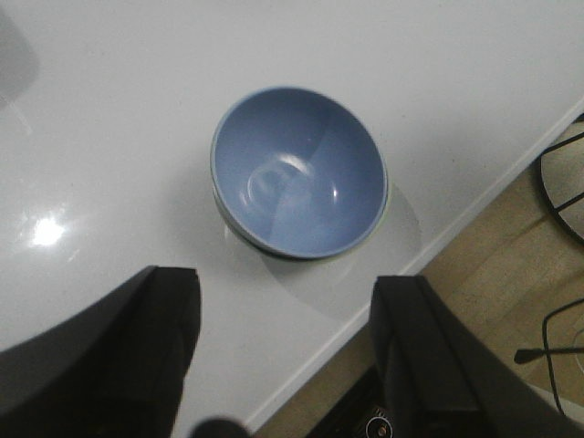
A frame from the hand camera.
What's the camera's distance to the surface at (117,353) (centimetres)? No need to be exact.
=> 8 centimetres
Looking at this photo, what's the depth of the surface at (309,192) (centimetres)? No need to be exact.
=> 37 centimetres
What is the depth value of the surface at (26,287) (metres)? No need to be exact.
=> 0.35 metres
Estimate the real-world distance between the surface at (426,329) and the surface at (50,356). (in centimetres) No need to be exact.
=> 7 centimetres
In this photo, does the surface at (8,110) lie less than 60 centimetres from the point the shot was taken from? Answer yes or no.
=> yes
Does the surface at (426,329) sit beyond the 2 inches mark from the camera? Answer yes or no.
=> yes
